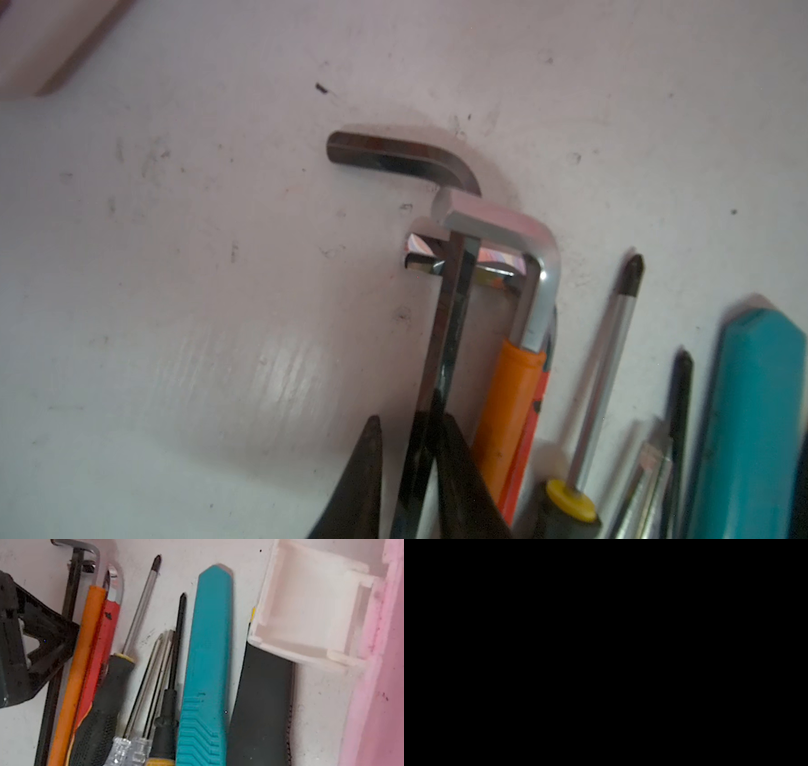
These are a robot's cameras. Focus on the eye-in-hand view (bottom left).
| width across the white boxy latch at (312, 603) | 4.7 cm |
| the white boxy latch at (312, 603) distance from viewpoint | 18.9 cm |
